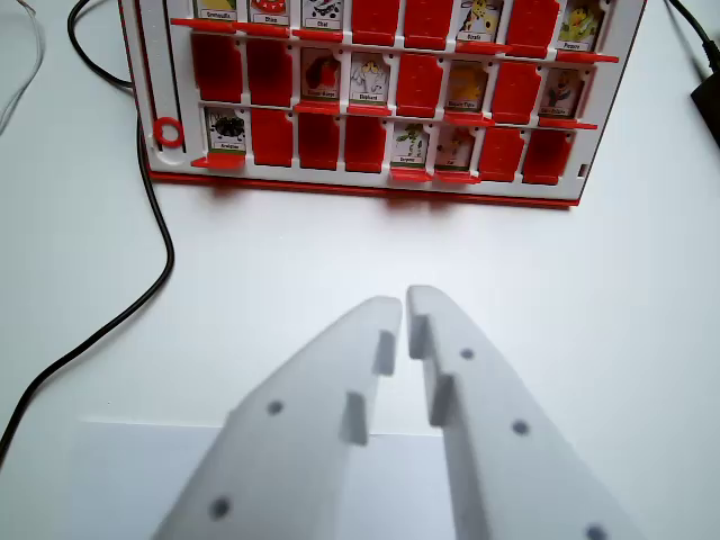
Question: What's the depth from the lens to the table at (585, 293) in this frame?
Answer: 0.266 m

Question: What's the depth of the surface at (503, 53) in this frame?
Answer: 0.238 m

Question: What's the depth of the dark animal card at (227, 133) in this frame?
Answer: 0.264 m

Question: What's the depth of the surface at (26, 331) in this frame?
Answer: 0.234 m

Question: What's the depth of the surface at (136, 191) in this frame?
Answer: 0.275 m

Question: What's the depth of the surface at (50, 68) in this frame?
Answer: 0.308 m

